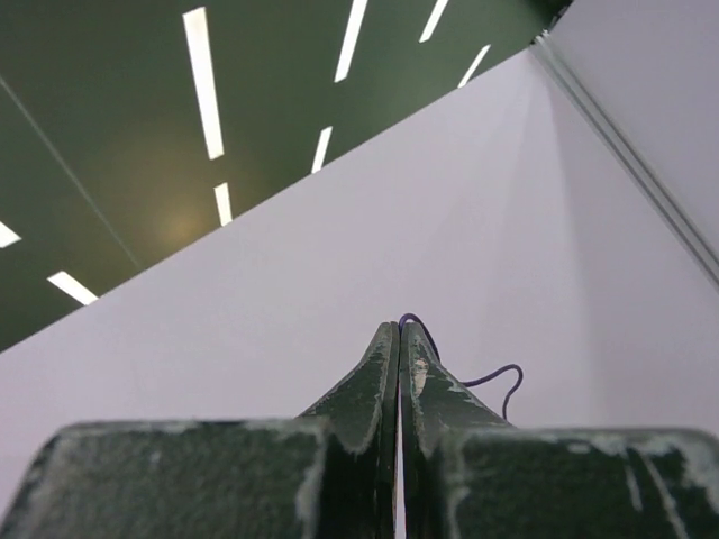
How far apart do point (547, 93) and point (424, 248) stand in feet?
1.35

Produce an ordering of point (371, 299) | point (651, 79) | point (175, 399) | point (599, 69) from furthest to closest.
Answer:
point (599, 69) → point (651, 79) → point (371, 299) → point (175, 399)

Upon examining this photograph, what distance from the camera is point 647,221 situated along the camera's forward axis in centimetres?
86.5

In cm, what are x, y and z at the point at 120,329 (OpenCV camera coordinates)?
(-30.5, 7.7, 65.4)

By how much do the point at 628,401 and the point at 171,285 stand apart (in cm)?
73.7

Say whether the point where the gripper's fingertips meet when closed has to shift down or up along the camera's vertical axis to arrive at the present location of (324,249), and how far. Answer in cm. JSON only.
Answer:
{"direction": "up", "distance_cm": 4.8}

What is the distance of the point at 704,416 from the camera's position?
2.603 ft

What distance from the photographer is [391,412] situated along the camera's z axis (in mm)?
81

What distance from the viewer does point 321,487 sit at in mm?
35

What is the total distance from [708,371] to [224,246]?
0.86 meters

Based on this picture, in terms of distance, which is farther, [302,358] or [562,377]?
[562,377]

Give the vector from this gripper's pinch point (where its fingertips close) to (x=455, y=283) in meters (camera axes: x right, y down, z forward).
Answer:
(0.141, 0.003, 0.612)

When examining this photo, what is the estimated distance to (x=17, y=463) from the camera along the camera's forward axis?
599 mm

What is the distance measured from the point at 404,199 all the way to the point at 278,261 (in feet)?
0.73

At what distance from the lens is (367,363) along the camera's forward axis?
107 millimetres

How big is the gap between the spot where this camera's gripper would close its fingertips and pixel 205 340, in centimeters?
57.1

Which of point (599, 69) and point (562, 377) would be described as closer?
point (562, 377)

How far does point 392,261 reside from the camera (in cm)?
74.9

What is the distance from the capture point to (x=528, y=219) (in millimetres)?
815

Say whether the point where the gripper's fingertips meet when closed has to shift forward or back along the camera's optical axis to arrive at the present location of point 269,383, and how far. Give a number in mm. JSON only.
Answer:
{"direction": "forward", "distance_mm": 526}

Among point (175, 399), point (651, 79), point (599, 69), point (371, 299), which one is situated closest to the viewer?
point (175, 399)

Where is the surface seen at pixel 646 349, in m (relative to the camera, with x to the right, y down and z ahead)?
(0.504, 0.141, 0.802)

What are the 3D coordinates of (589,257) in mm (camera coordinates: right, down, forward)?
(407, -21, 821)

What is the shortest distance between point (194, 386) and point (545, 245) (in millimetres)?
589

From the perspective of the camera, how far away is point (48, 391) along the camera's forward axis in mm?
623

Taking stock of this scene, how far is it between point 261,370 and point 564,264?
525 millimetres
